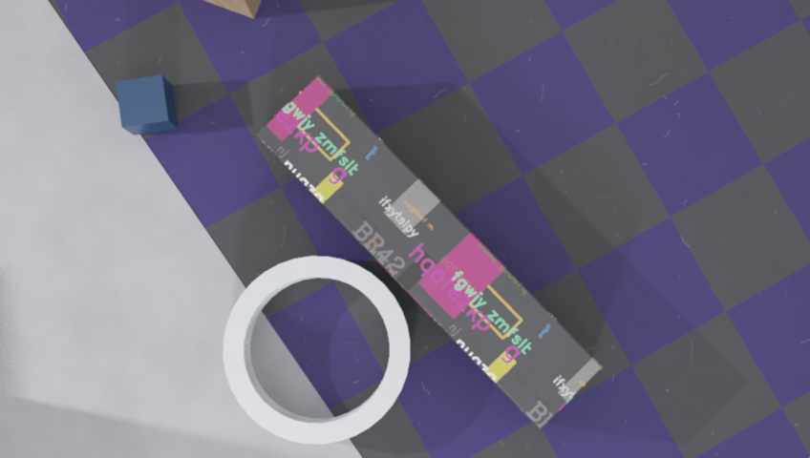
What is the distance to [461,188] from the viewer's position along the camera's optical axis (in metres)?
0.569

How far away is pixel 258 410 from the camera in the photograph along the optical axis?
1.755 ft

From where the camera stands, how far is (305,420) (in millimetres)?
544

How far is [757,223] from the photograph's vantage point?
568mm

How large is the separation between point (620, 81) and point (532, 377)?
17.3 cm

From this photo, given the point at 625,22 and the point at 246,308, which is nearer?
the point at 246,308

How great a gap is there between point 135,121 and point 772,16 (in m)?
0.353

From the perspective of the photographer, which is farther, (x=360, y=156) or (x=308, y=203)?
(x=308, y=203)

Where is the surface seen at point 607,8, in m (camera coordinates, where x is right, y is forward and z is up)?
(0.112, 0.577, 0.123)

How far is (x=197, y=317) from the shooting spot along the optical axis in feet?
1.846

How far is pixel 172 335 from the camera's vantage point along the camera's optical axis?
56.2 centimetres

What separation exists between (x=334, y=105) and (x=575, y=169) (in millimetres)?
138

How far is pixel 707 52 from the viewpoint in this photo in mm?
575

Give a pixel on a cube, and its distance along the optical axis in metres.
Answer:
[146, 105], 0.547 metres

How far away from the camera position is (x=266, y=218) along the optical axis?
56.7 cm

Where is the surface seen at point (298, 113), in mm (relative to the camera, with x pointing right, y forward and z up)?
(-55, 533, 60)

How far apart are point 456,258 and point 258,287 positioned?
0.342 ft

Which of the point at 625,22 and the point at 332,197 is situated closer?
the point at 332,197
